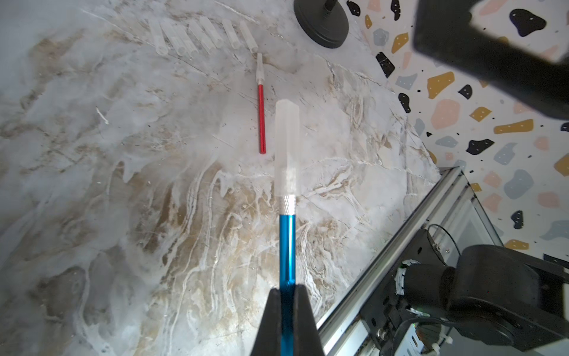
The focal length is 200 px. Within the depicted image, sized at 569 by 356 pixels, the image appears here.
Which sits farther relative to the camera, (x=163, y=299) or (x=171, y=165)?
(x=171, y=165)

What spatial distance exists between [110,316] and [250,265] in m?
0.13

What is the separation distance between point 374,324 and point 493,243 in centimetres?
40.7

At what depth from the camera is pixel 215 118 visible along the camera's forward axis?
24.9 centimetres

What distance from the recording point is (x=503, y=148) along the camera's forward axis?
408 mm

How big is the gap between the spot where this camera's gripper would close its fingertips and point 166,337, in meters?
0.16

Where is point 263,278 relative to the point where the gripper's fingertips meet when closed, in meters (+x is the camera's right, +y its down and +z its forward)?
(-0.021, 0.050, 0.136)

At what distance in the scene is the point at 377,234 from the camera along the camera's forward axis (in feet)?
1.05

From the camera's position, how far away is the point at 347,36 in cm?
40.6

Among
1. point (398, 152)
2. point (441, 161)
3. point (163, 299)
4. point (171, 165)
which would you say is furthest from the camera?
point (441, 161)

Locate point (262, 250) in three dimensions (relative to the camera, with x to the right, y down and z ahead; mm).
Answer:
(-23, 73, 237)

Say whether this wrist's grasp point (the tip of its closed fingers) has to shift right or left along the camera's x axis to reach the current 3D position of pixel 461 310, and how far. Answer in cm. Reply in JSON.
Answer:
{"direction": "right", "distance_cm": 20.0}

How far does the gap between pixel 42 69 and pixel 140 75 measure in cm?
7.8

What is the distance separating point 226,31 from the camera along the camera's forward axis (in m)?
0.28

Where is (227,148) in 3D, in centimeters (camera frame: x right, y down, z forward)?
(-6.7, -4.2, 24.7)

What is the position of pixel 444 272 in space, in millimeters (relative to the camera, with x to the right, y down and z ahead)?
(215, 107, 262)

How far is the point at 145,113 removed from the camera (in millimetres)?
218

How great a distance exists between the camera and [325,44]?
14.32 inches

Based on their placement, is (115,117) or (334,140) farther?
(334,140)

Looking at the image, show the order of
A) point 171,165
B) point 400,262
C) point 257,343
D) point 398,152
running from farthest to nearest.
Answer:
1. point 398,152
2. point 400,262
3. point 171,165
4. point 257,343

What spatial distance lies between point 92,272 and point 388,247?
0.37 m

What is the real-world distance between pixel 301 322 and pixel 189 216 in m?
0.18

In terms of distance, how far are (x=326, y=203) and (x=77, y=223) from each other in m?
0.27

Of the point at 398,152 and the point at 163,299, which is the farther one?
the point at 398,152

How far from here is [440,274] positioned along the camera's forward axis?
0.26m

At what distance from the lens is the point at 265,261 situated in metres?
0.24

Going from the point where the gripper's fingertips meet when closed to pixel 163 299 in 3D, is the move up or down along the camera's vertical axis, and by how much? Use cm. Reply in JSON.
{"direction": "down", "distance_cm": 5.1}
